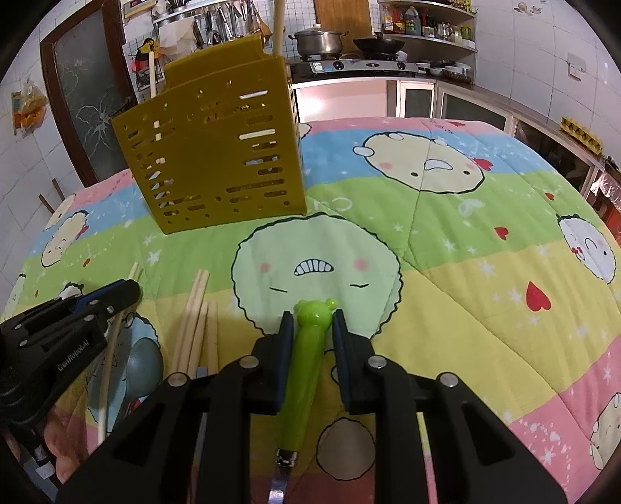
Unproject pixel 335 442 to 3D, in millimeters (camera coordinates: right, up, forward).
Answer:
(11, -90, 87)

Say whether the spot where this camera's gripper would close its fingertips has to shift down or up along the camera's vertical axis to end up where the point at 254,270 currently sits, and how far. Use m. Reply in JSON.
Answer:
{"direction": "up", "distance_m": 0.025}

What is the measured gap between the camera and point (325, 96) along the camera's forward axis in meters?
0.960

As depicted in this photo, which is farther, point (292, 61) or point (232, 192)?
point (292, 61)

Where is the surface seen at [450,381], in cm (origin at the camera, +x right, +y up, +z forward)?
(4.5, -4.2, 6.0)

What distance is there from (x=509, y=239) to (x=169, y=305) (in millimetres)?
270

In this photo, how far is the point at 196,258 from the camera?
17.8 cm

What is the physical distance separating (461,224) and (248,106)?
183mm

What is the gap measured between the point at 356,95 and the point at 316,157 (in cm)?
105.4

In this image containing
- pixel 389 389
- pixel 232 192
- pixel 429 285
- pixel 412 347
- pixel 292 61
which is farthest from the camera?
pixel 292 61

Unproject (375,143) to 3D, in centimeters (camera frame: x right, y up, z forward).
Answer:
(8.0, 13.9, 26.8)

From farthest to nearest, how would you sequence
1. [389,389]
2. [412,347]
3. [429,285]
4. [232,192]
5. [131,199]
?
[131,199] → [232,192] → [429,285] → [412,347] → [389,389]

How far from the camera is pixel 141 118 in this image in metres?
0.127

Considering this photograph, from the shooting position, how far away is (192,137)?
0.483 ft

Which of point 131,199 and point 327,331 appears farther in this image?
point 131,199

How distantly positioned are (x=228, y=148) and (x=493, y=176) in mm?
272

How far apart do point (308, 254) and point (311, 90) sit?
106.0 cm

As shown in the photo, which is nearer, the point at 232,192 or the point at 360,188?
the point at 232,192

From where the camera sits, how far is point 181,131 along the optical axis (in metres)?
0.142

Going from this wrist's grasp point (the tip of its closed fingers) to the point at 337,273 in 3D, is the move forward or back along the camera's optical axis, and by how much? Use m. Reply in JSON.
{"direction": "forward", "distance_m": 0.024}

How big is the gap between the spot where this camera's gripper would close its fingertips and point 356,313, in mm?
26

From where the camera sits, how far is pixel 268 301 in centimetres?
14.5

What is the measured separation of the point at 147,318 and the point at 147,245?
88 mm

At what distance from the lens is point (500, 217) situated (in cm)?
16.2

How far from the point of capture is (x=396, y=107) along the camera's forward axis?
109.3 centimetres

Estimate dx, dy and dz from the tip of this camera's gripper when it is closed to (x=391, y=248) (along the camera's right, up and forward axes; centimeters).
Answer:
(5.5, 4.1, 3.2)

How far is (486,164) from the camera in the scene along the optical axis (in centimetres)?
22.1
